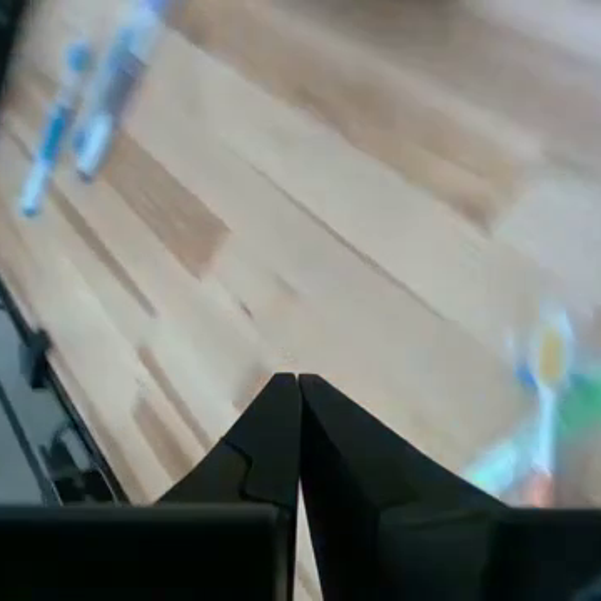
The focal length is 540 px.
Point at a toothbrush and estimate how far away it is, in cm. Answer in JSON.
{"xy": [62, 116], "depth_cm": 51.4}
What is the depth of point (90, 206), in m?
0.483
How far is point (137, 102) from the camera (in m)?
0.439
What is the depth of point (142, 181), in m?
0.431
